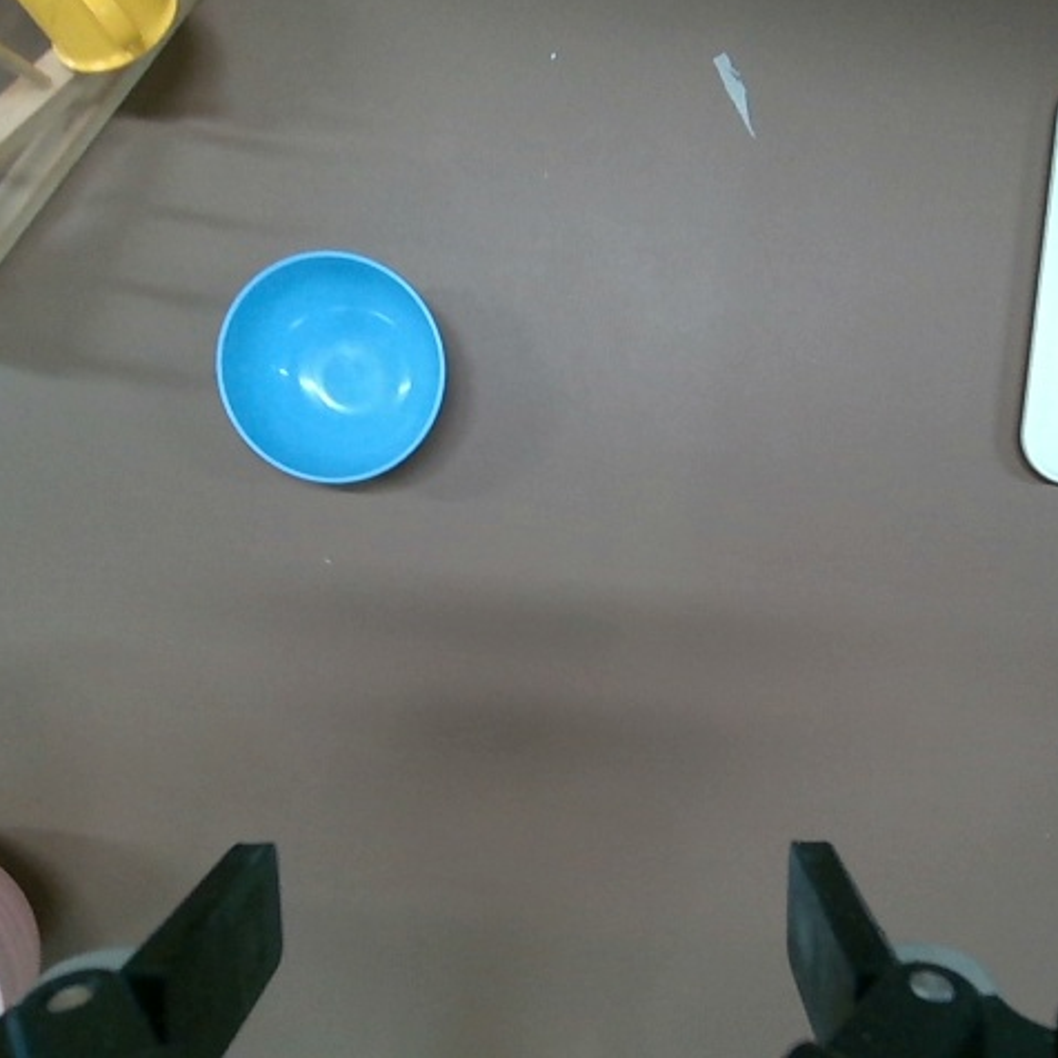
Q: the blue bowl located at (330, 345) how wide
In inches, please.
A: Just about 5.3 in.
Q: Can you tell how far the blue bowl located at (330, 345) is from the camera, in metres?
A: I'd estimate 0.538 m.
